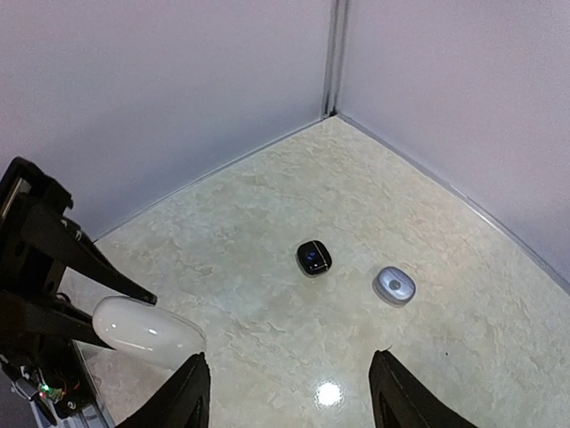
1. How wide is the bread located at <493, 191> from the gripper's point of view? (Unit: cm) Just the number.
Not in the image
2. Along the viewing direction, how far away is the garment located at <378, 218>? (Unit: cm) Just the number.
Garment not visible
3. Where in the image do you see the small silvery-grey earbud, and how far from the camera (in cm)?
<394, 285>, 40.6 cm
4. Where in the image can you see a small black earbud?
<313, 257>
